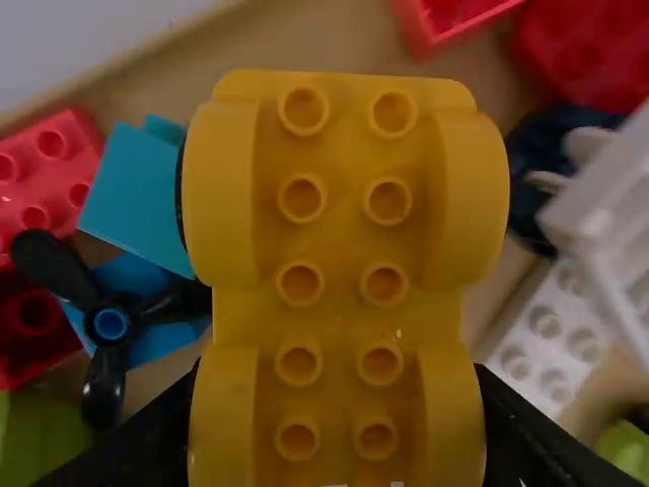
From the hand camera, give the yellow car chassis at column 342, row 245's vertical offset from the gripper centerline.
Seen from the wrist camera, the yellow car chassis sits off the gripper axis vertically, at 4.1 centimeters up.
